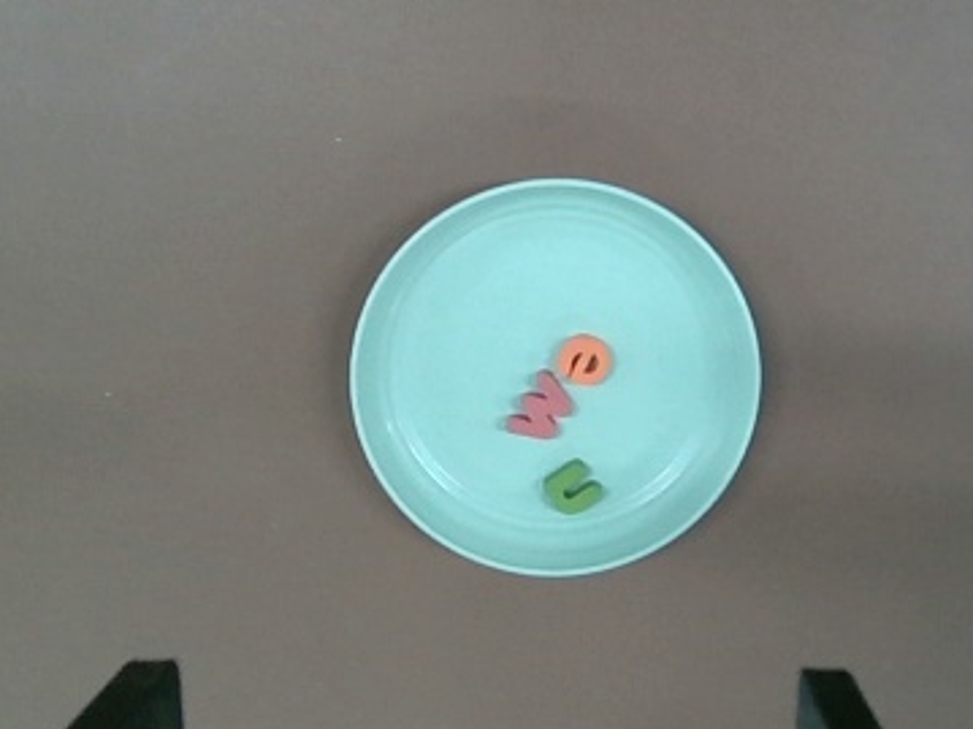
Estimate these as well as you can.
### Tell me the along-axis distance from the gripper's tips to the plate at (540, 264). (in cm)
approx. 35.9 cm

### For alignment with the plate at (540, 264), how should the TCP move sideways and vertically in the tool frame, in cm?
0.1 cm right, 4.1 cm up

